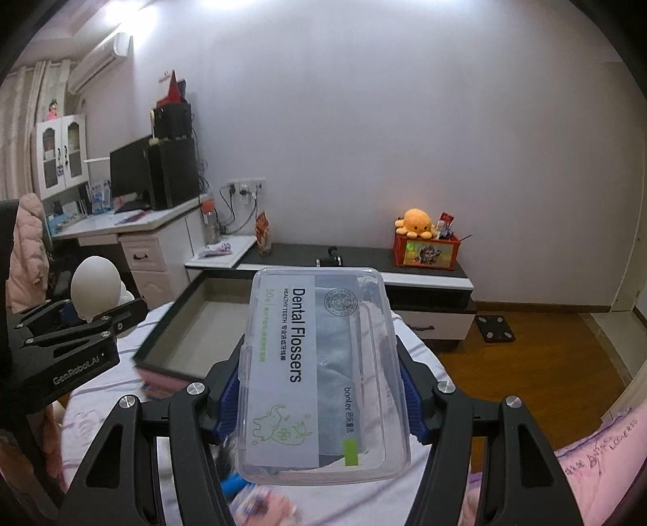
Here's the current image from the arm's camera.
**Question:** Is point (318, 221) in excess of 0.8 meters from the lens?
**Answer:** yes

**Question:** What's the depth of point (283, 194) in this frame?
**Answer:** ~1.33 meters

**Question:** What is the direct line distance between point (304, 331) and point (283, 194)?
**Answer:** ~1.34 meters

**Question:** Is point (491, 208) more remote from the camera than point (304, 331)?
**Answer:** yes

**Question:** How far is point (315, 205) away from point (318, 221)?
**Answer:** ~0.10 meters

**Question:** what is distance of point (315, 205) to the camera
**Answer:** ~1.34 meters

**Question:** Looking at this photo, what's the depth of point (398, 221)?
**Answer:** ~1.19 meters

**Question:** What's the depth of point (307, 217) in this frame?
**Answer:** ~1.38 meters

